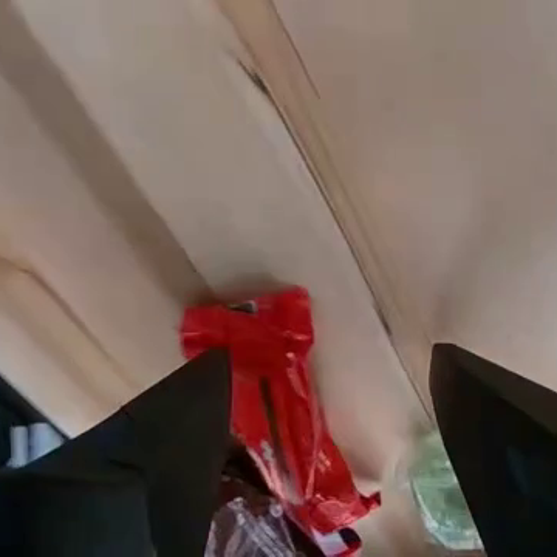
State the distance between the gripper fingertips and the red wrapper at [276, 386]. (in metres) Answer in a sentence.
The red wrapper at [276, 386] is located 0.018 m from the end effector's fingertips.
